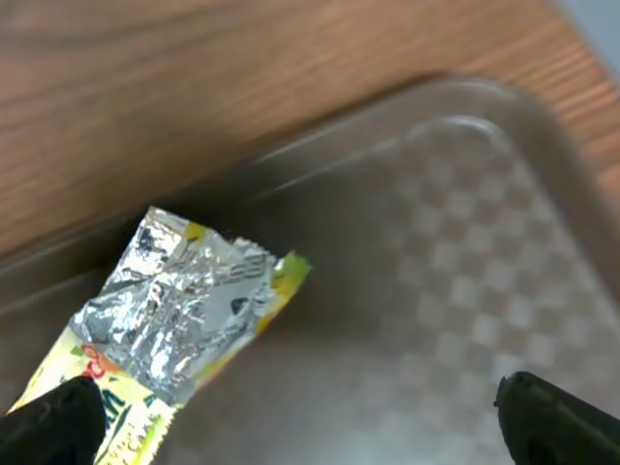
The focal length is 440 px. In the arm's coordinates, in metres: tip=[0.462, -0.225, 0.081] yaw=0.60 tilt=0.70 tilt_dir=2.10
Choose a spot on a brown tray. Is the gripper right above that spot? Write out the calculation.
Brown tray: at (479, 282)
Going straight down, the gripper lands at: (282, 376)
Gap right in the image ≈ 0.085 m
Gap up in the image ≈ 0.040 m
Image right, in the arm's axes = (cos(yaw), sin(yaw)) = (cos(0.60), sin(0.60)) = (0.825, 0.565)
Image up, in the arm's axes = (-sin(yaw), cos(yaw)) = (-0.565, 0.825)
Move = gap right × image right + gap up × image up = 0.085 × (0.825, 0.565) + 0.040 × (-0.565, 0.825) = (0.048, 0.081) m
Target = tip + move = (0.462, -0.225) + (0.048, 0.081) = (0.510, -0.144) m
Distance to move = √(0.048² + 0.081²) = 0.094 m
Lined up (within 0.02 m)? 0.094 ≥ 0.02, so no
